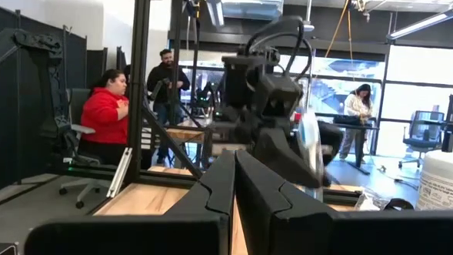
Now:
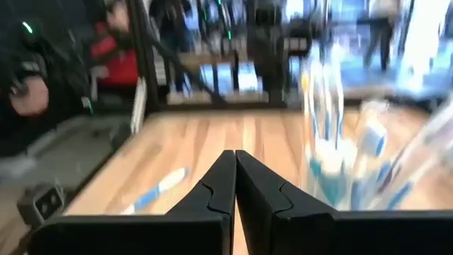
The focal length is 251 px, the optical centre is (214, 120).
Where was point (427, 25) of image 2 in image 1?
[394, 131]
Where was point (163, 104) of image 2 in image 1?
[144, 172]
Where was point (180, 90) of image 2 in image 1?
[161, 162]
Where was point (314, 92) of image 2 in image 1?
hidden
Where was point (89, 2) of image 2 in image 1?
[91, 65]
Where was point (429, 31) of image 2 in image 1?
[396, 136]
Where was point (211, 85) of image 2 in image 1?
[193, 161]
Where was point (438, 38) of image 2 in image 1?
[404, 143]
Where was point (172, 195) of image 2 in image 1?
out of view
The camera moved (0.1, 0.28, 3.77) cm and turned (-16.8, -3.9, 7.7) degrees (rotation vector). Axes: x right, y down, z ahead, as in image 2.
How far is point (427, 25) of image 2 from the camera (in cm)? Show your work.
Match in image 1: (394, 131)
Lens distortion: small
Corrected for the turn = (394, 131) rotated by (16.8, 3.9, -7.7) degrees = (425, 26)
Parallax in x = 425 - 427 = -2 px, too small to triangulate
Estimated depth ~ 392.0 cm
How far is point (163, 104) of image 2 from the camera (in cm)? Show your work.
Match in image 1: (144, 172)
Lens distortion: small
Corrected for the turn = (144, 172) rotated by (16.8, 3.9, -7.7) degrees = (166, 105)
Parallax in x = 166 - 163 = 3 px, too small to triangulate
Estimated depth ~ 76.1 cm
